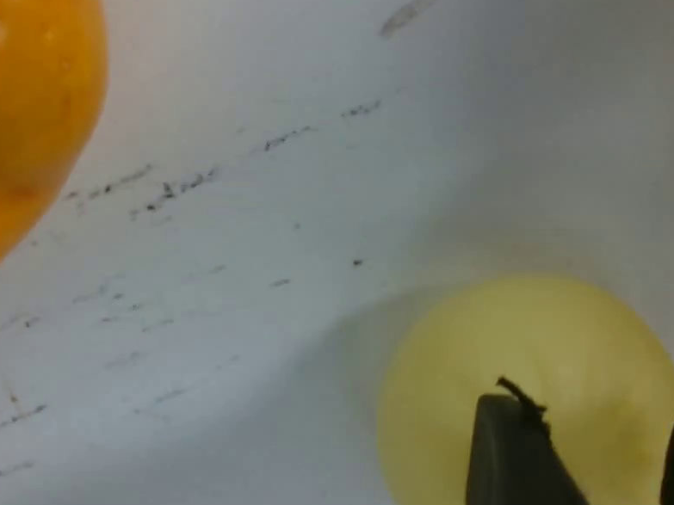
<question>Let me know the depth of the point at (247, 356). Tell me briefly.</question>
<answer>About 15.9 cm from the camera.</answer>
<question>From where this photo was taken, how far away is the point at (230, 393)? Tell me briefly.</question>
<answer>16.0 cm or so.</answer>
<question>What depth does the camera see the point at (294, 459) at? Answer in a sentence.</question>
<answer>Its depth is about 16.2 cm.</answer>
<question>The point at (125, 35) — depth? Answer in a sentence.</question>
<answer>It's roughly 14.8 cm from the lens.</answer>
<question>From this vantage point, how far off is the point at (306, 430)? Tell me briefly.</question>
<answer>Close to 16.1 cm.</answer>
